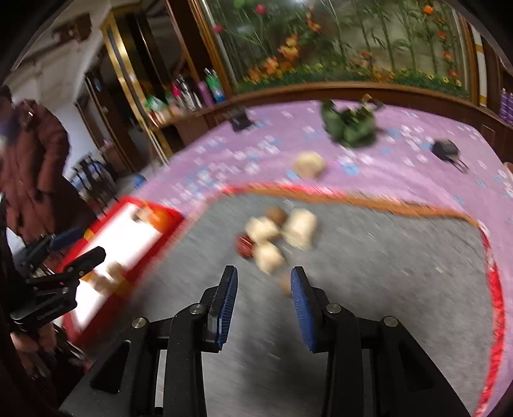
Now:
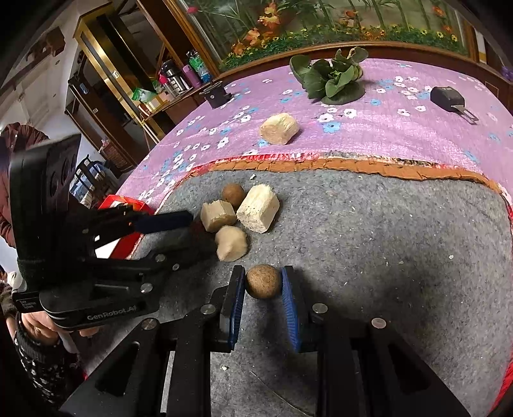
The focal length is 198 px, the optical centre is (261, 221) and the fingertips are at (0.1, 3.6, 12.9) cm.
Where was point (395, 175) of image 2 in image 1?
[400, 212]
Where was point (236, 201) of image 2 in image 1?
[280, 221]
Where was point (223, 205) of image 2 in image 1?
[269, 223]
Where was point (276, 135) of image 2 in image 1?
[308, 171]
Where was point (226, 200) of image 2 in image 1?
[271, 220]
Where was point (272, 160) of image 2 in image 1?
[306, 192]
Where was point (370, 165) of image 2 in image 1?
[382, 203]
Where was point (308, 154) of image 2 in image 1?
[336, 191]
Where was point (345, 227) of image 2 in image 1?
[365, 247]
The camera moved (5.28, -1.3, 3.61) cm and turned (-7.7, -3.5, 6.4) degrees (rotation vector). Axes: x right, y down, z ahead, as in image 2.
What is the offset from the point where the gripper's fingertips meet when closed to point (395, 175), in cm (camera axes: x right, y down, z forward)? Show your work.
In image 1: (400, 212)
Lens distortion: too large to triangulate
Depth ≈ 12.7 cm
Right of the camera ≈ 10.6 cm
Down from the camera ≈ -3.6 cm
Offset = (right, down, depth) - fingertips = (10.6, -3.6, 12.7) - (0.1, 3.6, 12.9) = (10.5, -7.2, -0.2) cm
Between the fingers? no
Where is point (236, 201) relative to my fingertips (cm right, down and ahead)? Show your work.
In image 1: (280, 221)
Lens distortion: small
Without the rotation = (280, 221) rotated by (7.7, 3.5, -6.4) degrees = (291, 191)
Shift in x = 291 - 236 = 55 px
Pixels from centre = 291 - 261 = 30 px
Depth = (focal length * move right - pixels from centre * move ahead) / shift = (198 * 5.28 - 30 * 3.61) / 55 = (1045.44 - 108.3) / 55 = 937.14 / 55 = 17.0 cm
Right of the camera = (x - centre x) * depth / focal length = (236 - 261) * 17.0 / 198 = -2.1 cm
Down from the camera = (y - centre y) * depth / focal length = (201 - 221) * 17.0 / 198 = -1.7 cm
Offset = (right, down, depth) - fingertips = (-2.1, -1.7, 17.0) - (0.1, 3.6, 12.9) = (-2.2, -5.3, 4.1) cm
Between the fingers? no
